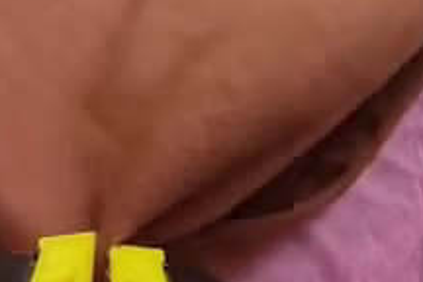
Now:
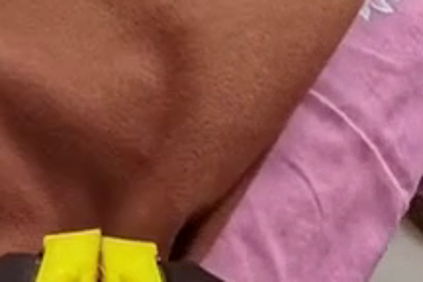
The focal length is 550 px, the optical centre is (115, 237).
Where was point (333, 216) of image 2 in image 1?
out of view
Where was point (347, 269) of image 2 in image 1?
out of view
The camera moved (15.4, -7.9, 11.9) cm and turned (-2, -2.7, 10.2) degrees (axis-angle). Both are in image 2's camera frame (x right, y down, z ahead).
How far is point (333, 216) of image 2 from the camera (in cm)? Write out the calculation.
Same point in image 1: out of view, so can't triangulate
Depth by eye ~ 20.2 cm
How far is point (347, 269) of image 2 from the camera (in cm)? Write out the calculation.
Same point in image 1: out of view, so can't triangulate
Depth by eye ~ 21.0 cm
